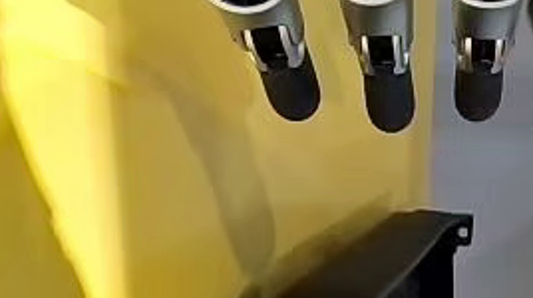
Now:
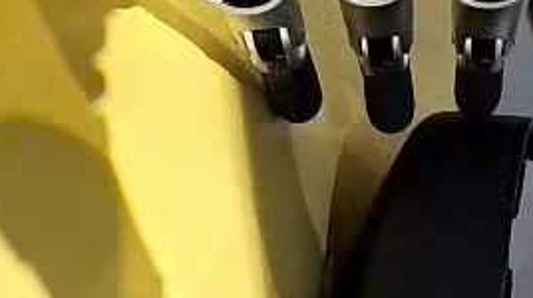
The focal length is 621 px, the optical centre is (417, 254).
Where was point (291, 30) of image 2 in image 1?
on the gripper
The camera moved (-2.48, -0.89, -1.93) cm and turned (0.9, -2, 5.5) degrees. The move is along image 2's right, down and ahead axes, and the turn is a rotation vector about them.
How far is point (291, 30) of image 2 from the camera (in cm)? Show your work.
Match in image 1: it moves with the camera, so can't triangulate
Depth by eye ≈ 14.5 cm
